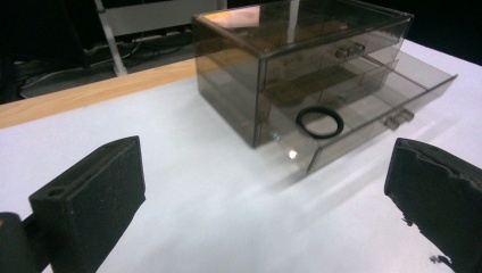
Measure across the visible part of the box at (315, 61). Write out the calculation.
Physical size ≈ 25.8 cm
Edge pixels: (219, 113), (406, 13)
Apparent size = √((406 - 219)² + (113 - 13)²) = 212 px
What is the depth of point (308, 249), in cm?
19.1
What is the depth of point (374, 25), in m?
0.269
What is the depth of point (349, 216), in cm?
21.3
